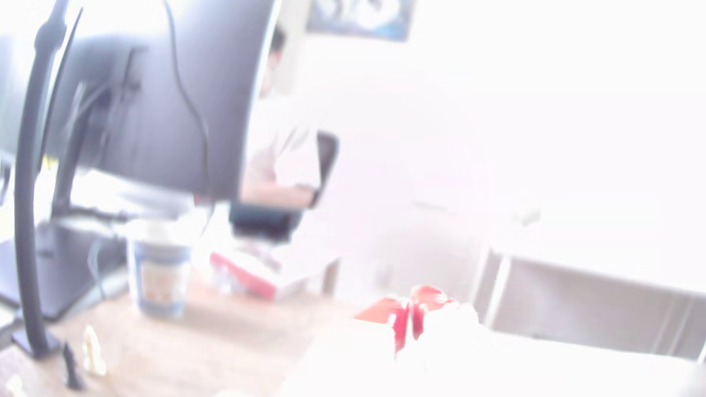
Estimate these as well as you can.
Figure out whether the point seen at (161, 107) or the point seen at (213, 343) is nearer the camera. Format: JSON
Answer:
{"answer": "point seen at (213, 343)"}
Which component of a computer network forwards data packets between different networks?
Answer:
A router
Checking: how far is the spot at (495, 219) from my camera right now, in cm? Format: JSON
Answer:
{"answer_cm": 186.2}
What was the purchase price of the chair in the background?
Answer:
The photo cannot show that.
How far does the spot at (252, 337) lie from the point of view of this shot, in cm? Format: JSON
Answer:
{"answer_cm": 44.8}
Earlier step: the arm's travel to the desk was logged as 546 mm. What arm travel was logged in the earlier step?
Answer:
546 mm
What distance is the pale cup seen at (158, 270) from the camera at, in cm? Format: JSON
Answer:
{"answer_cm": 39.9}
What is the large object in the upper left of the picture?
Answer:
It is a computer monitor seen from behind.
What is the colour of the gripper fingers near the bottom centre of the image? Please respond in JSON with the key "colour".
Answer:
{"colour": "red"}
